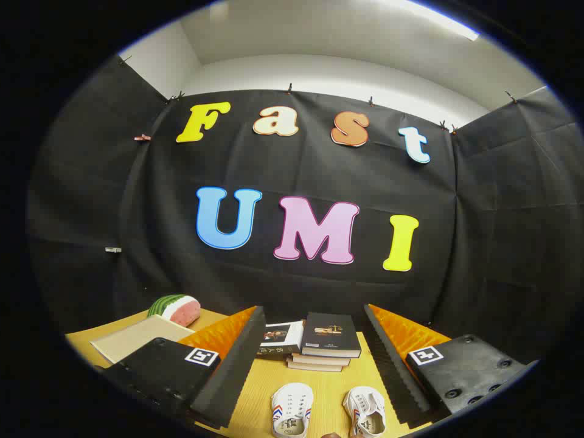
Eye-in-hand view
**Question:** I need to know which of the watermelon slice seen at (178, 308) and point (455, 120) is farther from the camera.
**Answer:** point (455, 120)

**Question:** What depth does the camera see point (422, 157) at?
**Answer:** around 98.7 centimetres

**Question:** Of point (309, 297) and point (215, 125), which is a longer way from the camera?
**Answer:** point (215, 125)

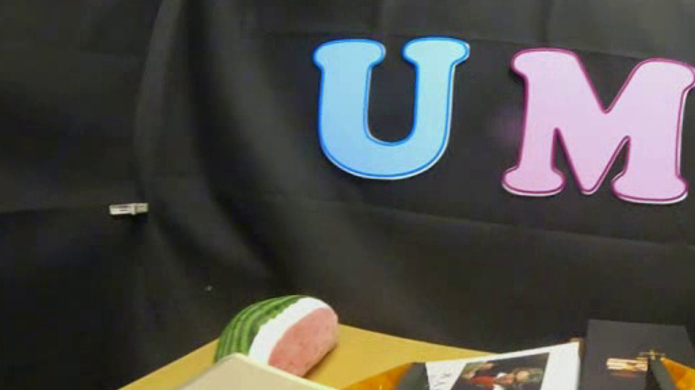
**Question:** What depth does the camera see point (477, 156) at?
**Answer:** around 85.1 centimetres

